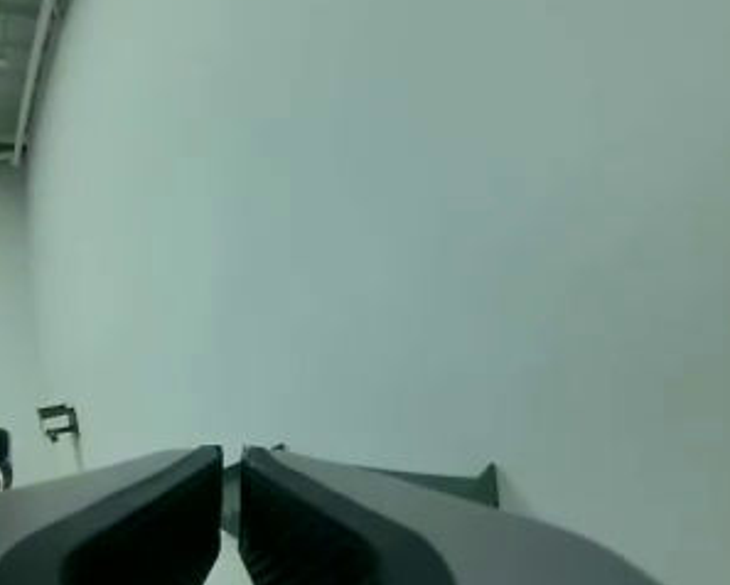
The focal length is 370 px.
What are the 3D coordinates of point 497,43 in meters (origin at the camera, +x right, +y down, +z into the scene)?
(0.077, -0.128, 0.178)

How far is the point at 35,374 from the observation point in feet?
4.761

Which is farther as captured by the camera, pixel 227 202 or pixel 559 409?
pixel 227 202

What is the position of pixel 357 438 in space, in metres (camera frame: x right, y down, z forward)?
(-0.002, 0.100, 0.252)

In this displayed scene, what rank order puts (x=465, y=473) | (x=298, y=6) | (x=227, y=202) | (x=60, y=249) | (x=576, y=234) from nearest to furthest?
(x=576, y=234), (x=465, y=473), (x=298, y=6), (x=227, y=202), (x=60, y=249)

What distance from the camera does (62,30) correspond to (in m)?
0.866

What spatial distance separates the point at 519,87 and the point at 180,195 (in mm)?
346

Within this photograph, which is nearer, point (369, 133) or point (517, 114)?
point (517, 114)

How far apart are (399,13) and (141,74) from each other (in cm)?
43.4

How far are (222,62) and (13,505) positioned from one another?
386mm

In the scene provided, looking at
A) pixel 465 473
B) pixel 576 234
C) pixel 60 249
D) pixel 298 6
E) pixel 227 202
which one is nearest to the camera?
pixel 576 234

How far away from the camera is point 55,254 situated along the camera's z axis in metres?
0.900

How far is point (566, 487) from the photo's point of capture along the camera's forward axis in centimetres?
17.9

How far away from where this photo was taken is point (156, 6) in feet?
1.276

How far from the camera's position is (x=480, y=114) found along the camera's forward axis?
0.190 metres

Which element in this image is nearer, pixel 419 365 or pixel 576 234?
pixel 576 234

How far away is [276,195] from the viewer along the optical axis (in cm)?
28.1

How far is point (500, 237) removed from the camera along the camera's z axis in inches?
7.58

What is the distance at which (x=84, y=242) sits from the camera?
0.646 metres

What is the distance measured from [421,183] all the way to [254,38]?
0.712 ft

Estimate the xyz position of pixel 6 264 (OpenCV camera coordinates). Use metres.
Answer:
(-1.987, -0.137, 1.443)

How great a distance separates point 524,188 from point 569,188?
0.069 ft

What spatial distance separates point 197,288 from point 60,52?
1.339 meters
